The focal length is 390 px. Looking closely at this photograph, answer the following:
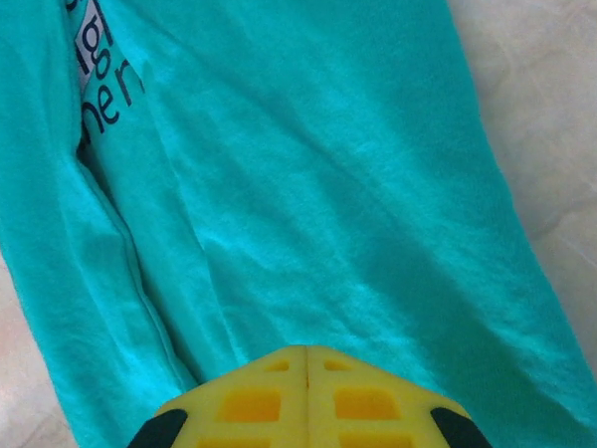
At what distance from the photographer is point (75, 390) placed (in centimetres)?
17.6

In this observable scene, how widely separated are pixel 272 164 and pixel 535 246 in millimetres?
68

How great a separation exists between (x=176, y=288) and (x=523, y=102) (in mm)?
122

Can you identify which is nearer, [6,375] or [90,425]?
[90,425]

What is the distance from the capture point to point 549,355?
0.281 feet

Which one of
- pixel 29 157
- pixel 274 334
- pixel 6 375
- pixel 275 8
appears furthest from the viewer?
pixel 6 375

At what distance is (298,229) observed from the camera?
10.9 centimetres

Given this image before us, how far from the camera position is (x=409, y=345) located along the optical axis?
0.100m

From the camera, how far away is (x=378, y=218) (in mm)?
98

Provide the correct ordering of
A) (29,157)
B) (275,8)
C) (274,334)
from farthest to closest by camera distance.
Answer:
(29,157) → (274,334) → (275,8)

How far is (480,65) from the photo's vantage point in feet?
0.268

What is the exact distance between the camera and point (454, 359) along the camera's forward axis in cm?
9.6

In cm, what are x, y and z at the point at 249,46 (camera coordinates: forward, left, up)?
(10.4, 1.3, 4.8)

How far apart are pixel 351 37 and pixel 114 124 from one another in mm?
94

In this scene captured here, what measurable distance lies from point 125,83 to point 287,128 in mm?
67

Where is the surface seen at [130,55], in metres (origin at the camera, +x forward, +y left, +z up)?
(0.123, 0.053, 0.054)

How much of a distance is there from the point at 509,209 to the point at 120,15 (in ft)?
0.406

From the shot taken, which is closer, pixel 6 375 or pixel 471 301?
pixel 471 301

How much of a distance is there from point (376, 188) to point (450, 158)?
19 mm

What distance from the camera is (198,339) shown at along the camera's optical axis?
0.471 feet

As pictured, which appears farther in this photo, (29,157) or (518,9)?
(29,157)

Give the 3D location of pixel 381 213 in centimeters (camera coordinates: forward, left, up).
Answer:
(9.7, -2.1, 0.3)

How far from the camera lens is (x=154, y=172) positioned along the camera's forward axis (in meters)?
0.137
